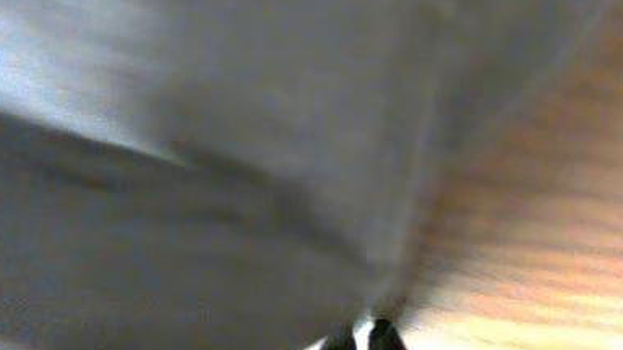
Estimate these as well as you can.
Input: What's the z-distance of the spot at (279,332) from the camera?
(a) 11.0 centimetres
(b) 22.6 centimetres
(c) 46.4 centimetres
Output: a
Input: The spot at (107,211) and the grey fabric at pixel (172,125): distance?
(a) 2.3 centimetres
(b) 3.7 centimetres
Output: a
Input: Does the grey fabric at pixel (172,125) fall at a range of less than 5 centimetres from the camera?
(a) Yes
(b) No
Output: b
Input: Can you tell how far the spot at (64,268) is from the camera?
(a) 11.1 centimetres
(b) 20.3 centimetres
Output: a
